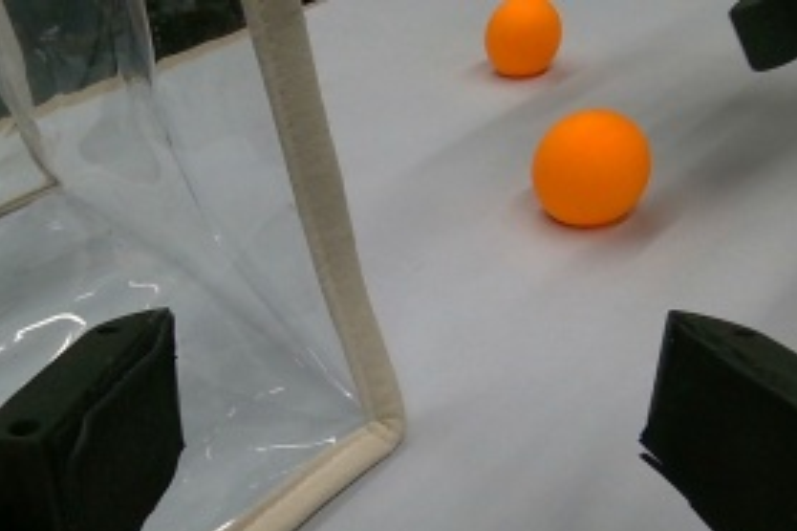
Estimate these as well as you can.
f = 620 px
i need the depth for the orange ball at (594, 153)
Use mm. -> Approx. 206 millimetres.
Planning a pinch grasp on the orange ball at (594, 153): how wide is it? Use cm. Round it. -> Approx. 4 centimetres.
